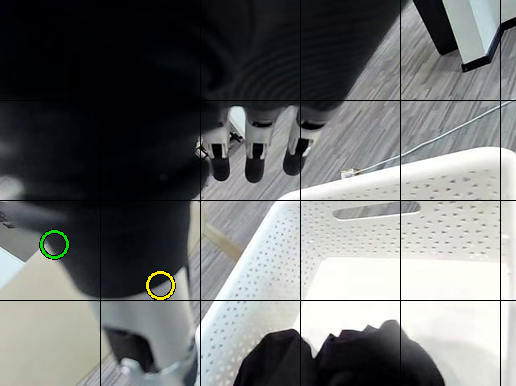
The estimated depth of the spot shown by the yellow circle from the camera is 6.7 centimetres.
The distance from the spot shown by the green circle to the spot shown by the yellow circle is 2.7 centimetres.
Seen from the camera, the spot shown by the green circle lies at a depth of 5.3 centimetres.
